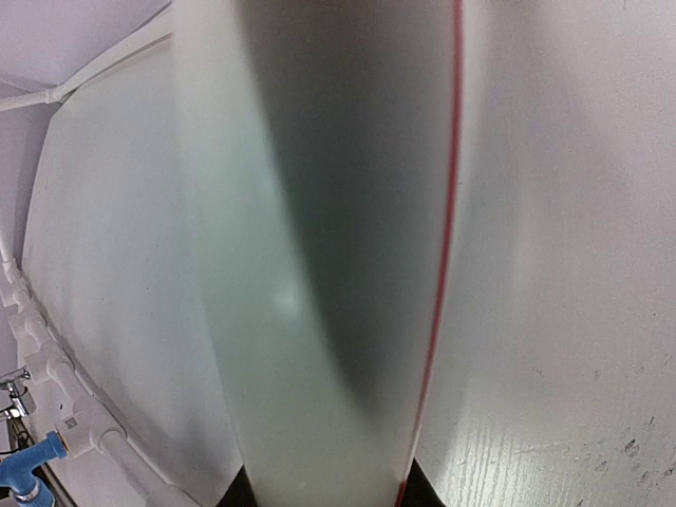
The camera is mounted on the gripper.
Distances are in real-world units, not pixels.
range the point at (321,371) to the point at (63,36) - 27.7 in
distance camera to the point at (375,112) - 6.8 in
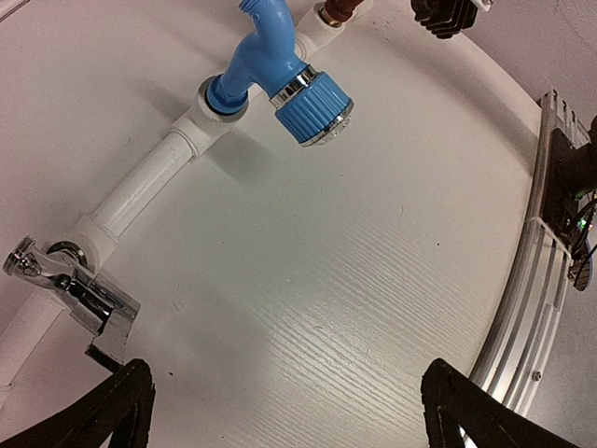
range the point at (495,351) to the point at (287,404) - 8.1 in
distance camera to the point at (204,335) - 8.4 in
